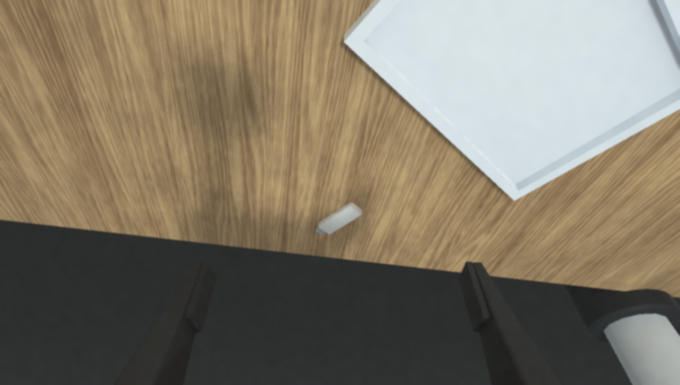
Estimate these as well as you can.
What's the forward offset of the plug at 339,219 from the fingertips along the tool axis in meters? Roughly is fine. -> about 0.12 meters
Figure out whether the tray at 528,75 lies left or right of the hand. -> right
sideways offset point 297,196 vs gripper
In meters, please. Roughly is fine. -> 0.03 meters left
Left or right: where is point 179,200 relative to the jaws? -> left
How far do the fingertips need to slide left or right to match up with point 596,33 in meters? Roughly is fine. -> 0.14 meters right
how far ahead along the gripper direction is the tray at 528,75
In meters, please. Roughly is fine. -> about 0.12 meters
